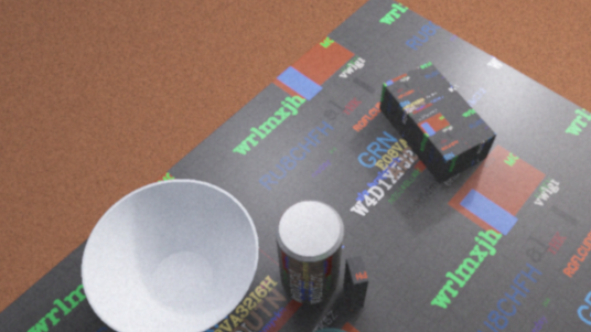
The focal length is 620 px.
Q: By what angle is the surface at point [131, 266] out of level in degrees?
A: About 47 degrees
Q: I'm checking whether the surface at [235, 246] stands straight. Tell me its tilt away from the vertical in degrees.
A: About 40 degrees
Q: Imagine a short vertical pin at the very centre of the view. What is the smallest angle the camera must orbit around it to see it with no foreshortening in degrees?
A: About 58 degrees
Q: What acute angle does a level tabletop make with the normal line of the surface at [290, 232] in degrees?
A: About 90 degrees
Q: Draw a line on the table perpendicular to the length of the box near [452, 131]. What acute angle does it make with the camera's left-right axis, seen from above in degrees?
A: About 27 degrees
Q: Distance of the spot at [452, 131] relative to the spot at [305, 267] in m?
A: About 0.267 m
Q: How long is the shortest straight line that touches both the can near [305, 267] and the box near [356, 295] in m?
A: About 0.006 m
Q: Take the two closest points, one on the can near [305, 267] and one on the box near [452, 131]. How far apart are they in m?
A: About 0.167 m
